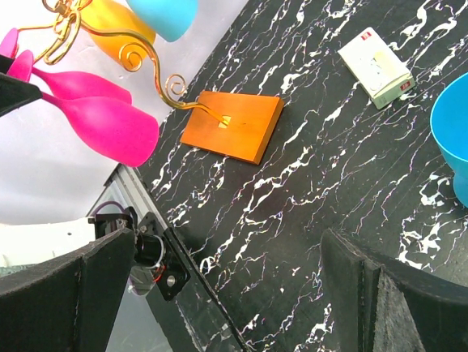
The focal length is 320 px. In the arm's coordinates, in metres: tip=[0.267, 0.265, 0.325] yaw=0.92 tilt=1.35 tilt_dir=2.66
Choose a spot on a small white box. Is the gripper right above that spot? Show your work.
Small white box: at (385, 77)
Going straight down, the gripper lands at: (386, 295)
Gap right in the image ≈ 0.058 m
Gap up in the image ≈ 0.268 m
Image right, in the arm's axes = (cos(yaw), sin(yaw)) = (cos(0.92), sin(0.92)) = (0.606, 0.796)
Image up, in the arm's axes = (-sin(yaw), cos(yaw)) = (-0.796, 0.606)
Move = gap right × image right + gap up × image up = 0.058 × (0.606, 0.796) + 0.268 × (-0.796, 0.606) = (-0.178, 0.209) m
Goal = tip + move = (0.267, 0.265) + (-0.178, 0.209) = (0.089, 0.474) m
Distance to move = √((-0.178)² + 0.209²) = 0.275 m
Lined up (within 0.02 m)? 0.275 ≥ 0.02, so no
